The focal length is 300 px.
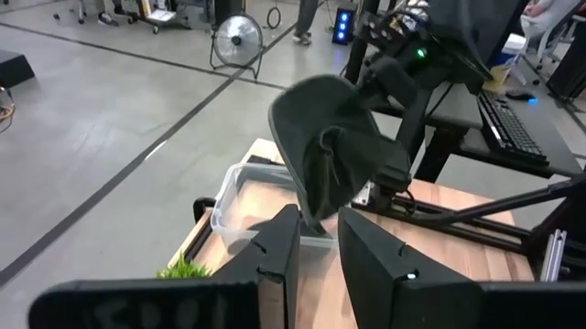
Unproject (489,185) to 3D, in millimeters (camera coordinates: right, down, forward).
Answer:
(1322, 121, 2006)

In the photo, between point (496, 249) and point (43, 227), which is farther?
point (43, 227)

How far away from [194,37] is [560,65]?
439.9cm

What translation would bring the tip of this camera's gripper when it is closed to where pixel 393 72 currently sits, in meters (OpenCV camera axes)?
(0.103, -0.129, 0.232)

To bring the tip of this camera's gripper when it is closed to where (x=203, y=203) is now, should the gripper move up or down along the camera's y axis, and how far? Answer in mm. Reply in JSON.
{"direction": "down", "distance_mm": 66}

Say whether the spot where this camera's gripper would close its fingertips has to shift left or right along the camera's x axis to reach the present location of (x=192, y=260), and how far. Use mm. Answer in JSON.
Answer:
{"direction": "left", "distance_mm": 224}

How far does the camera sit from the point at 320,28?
178.94 inches

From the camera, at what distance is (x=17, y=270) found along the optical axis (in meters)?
1.40

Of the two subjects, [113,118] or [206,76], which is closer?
[113,118]

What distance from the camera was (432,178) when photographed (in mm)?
1038

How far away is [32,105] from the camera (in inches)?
93.98

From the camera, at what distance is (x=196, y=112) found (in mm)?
2545

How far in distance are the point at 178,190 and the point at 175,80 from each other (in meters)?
1.54

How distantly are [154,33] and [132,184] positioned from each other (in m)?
2.84

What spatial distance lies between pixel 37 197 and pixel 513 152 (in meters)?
2.33

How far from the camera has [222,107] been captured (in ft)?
8.69

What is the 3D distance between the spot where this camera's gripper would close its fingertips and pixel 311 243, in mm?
431

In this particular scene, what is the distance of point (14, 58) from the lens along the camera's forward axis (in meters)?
2.52

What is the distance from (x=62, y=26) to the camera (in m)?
3.72

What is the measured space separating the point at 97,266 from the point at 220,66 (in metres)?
2.45

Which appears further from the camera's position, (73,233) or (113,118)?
(113,118)

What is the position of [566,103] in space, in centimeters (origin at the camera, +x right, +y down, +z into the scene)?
(300.9, -70.8, 325.9)

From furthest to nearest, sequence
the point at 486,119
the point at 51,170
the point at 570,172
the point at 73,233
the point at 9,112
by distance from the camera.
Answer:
the point at 9,112 → the point at 51,170 → the point at 73,233 → the point at 486,119 → the point at 570,172

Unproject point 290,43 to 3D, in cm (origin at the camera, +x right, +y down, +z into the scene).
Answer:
(-6.5, -167.0, 397.8)

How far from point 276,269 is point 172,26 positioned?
4.80 meters

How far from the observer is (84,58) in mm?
3125

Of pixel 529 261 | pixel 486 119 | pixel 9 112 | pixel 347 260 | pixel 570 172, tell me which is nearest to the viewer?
pixel 347 260
